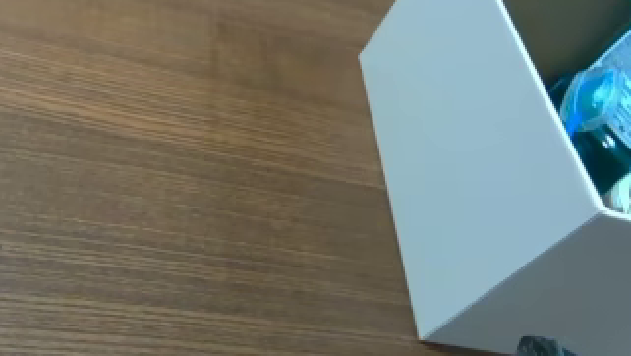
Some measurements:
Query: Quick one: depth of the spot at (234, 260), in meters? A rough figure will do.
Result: 0.27 meters.
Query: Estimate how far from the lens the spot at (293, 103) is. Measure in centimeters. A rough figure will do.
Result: 34 centimeters.
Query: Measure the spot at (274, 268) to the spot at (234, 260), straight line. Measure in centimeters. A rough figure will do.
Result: 2 centimeters.
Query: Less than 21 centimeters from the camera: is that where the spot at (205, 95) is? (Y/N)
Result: N.
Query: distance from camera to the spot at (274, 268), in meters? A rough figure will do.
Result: 0.27 meters.
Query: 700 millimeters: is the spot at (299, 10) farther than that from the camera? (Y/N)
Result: N.
